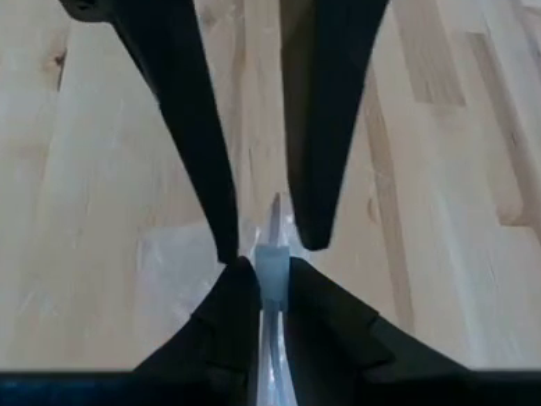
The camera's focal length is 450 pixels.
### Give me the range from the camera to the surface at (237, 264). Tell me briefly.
The surface at (237, 264) is at a depth of 3.9 inches.

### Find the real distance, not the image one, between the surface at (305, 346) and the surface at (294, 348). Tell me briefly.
The surface at (305, 346) and the surface at (294, 348) sit about 0.3 inches from each other.

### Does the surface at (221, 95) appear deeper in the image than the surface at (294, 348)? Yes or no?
yes

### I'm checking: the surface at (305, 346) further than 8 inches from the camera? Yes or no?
no

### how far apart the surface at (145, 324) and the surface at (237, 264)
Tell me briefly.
From the surface at (145, 324) to the surface at (237, 264) it is 6.6 inches.

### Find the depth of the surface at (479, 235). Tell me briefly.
The distance from the camera to the surface at (479, 235) is 12.6 inches.

